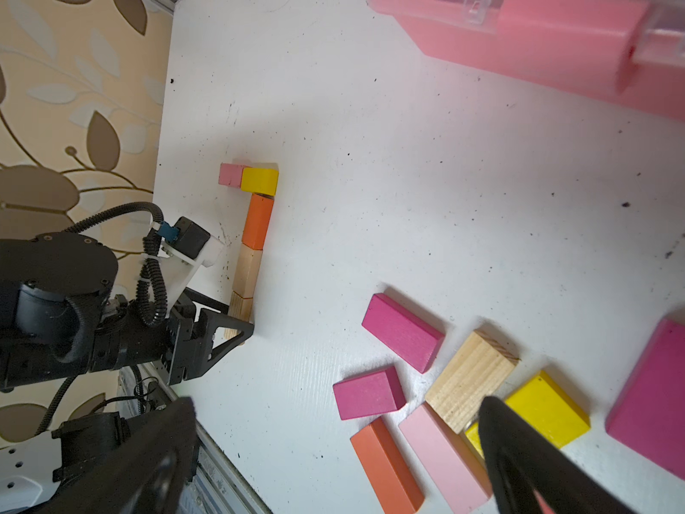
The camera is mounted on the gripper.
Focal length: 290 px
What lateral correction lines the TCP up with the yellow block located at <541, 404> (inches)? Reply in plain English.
About 4.6 inches to the right, I think.
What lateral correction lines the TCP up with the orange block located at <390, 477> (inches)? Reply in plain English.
About 1.7 inches to the right, I think.
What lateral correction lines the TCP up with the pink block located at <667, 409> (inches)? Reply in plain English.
About 6.1 inches to the right, I think.
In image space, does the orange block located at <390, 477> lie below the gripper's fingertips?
Yes.
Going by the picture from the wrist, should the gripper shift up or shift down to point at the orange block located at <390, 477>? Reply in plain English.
Head down to aim at the orange block located at <390, 477>.
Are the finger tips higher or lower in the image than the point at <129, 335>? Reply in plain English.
The finger tips are lower in the image.
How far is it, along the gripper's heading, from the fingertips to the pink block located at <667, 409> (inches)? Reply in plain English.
Roughly 1.1 inches ahead of the tips.
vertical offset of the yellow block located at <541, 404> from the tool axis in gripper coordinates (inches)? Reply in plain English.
The TCP, moving up or down in the gripper's frame to center on the yellow block located at <541, 404>, needs to go 2.2 inches down.
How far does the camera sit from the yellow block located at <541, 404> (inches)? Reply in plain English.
Close to 6.4 inches.
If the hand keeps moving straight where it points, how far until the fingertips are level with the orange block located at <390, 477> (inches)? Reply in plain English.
That'd be 2.4 inches.
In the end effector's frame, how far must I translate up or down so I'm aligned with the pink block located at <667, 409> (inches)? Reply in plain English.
The up/down offset of the pink block located at <667, 409> from the tool axis, in the gripper's own frame, is 1.3 inches down.
